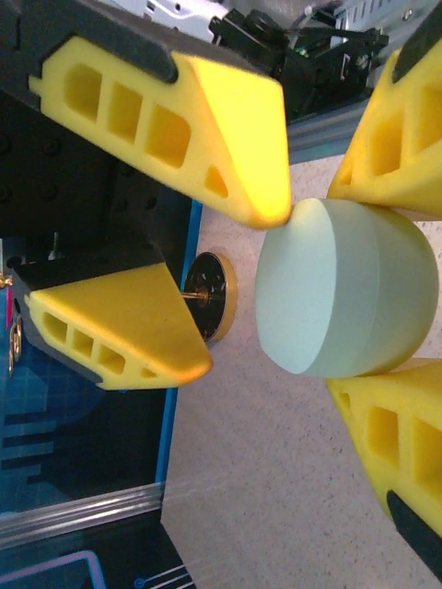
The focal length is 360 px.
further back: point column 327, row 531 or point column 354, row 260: Point column 327, row 531.
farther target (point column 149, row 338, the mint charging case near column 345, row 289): Point column 149, row 338.
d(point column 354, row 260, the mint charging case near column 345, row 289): 5 mm.
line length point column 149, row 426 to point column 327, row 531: 479 mm.
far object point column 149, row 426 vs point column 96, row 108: Point column 149, row 426.
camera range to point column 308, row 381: 426 mm.
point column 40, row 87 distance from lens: 83 mm.
